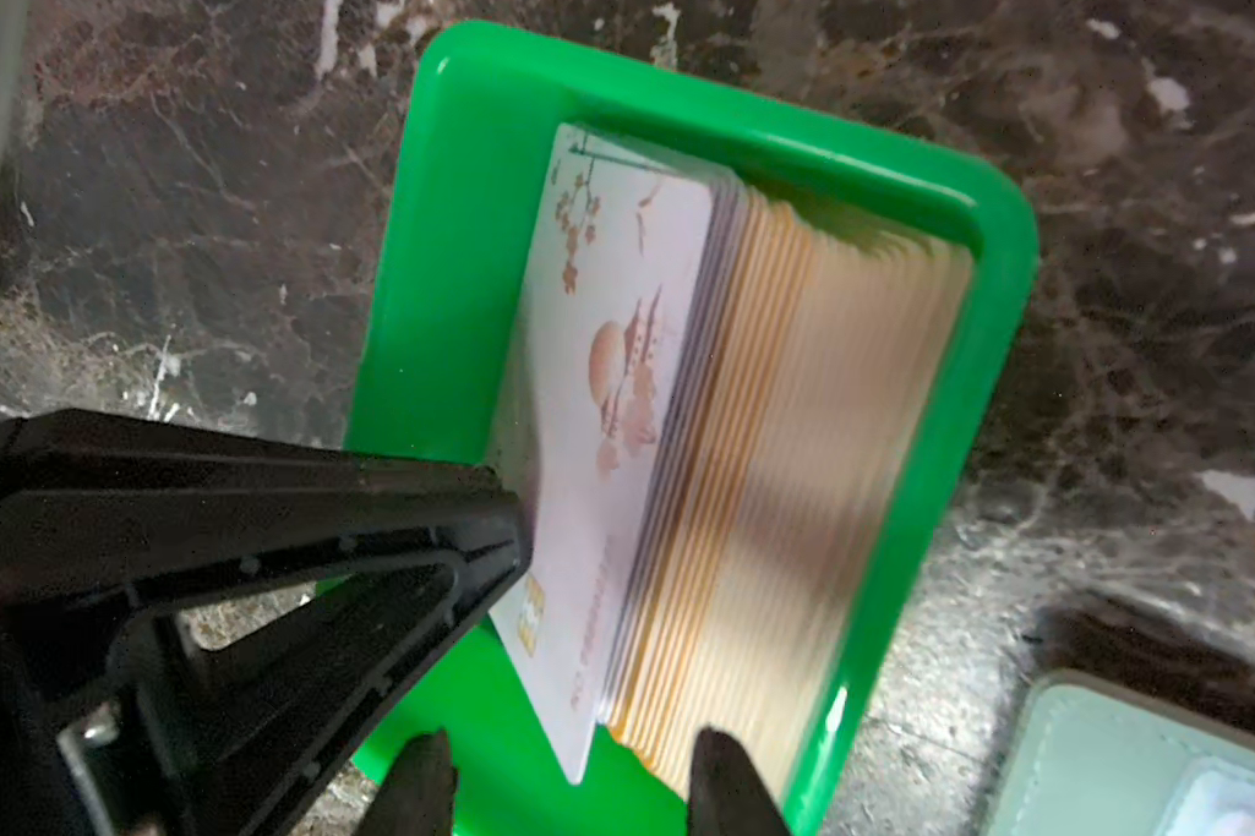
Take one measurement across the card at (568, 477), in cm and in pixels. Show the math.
Actual span ≈ 9.1 cm
Endpoints: (523, 682), (642, 149)
Span in the image = sqrt((642 - 523)^2 + (682 - 149)^2) = 546 px
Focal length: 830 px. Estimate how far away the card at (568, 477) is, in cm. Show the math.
Distance from the camera = focal length * actual span / span in the image = 830 * 9.1 / 546 = 13.8 cm
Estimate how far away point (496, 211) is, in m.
0.15
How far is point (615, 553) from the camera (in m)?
0.13
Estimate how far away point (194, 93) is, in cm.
22.9
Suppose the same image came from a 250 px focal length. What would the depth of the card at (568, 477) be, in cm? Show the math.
Distance from the camera = focal length * actual span / span in the image = 250 * 9.1 / 546 = 4.2 cm
